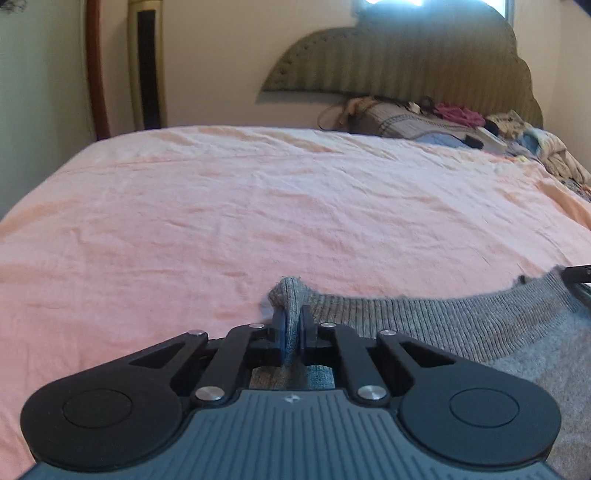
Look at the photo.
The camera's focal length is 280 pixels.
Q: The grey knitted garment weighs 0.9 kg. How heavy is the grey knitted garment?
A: 0.9 kg
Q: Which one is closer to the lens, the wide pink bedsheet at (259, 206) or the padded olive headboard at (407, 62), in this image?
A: wide pink bedsheet
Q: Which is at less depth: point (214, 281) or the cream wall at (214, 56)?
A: point (214, 281)
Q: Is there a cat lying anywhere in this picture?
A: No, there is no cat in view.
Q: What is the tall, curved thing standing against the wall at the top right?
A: A padded headboard
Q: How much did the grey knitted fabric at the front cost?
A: I can't tell its price from a photo.
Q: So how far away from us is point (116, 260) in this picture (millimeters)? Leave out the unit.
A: 203
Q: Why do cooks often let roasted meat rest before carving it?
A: Resting helps the meat hold on to its juices when it is cut.
